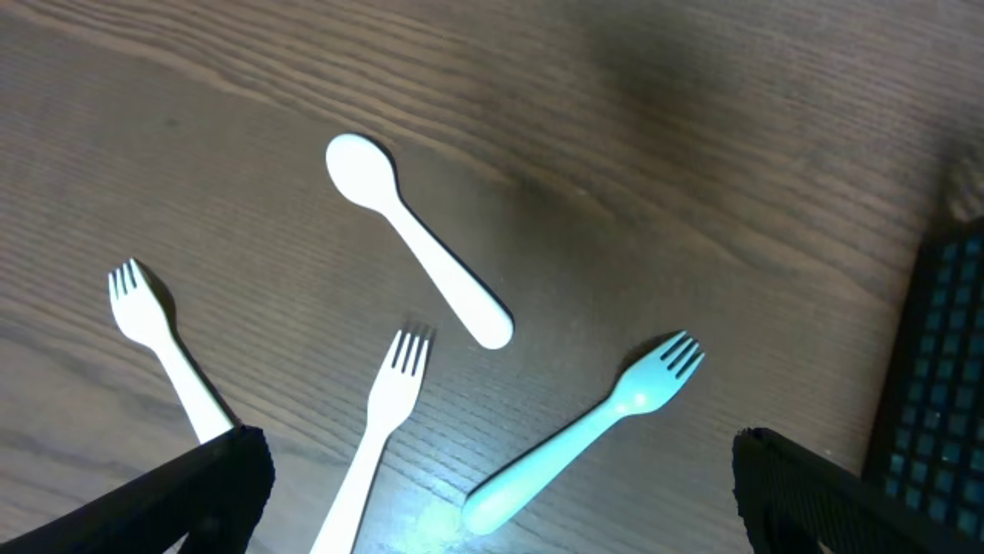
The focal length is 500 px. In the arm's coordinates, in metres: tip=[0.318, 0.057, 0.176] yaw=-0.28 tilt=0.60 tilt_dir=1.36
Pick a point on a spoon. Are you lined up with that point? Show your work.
Spoon: at (360, 168)
Spot straight below the gripper: (508, 385)
Offset right in the picture ≈ -0.088 m
Offset up in the picture ≈ 0.126 m
Picture right, in the arm's axes = (cos(yaw), sin(yaw)) = (cos(-0.28), sin(-0.28)) = (0.961, -0.276)
Picture up, in the arm's axes = (-sin(yaw), cos(yaw)) = (0.276, 0.961)
Move = offset right × picture right + offset up × picture up = -0.088 × (0.961, -0.276) + 0.126 × (0.276, 0.961) = (-0.050, 0.145) m
New position = tip + move = (0.318, 0.057) + (-0.050, 0.145) = (0.268, 0.202) m
Length of the move = √((-0.050)² + 0.145²) = 0.153 m
Lined up (within 0.02 m)? 0.153 ≥ 0.02, so no
